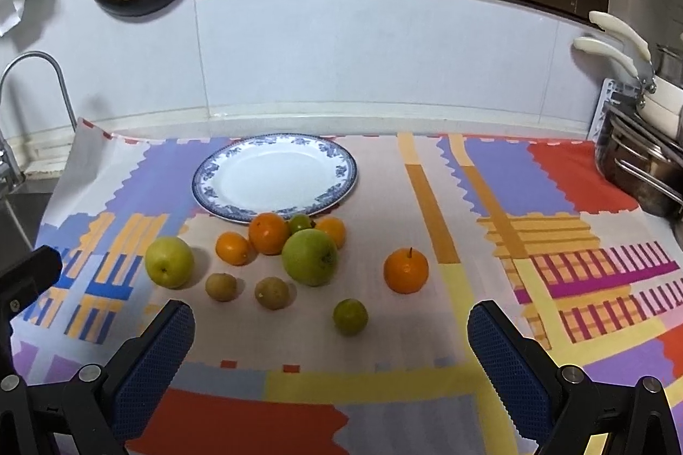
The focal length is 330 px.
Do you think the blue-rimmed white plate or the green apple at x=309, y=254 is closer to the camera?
green apple

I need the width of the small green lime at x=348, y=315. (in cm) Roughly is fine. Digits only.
3

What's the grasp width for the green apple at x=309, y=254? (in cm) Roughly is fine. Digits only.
5

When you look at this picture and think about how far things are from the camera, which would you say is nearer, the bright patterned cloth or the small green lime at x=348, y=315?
bright patterned cloth

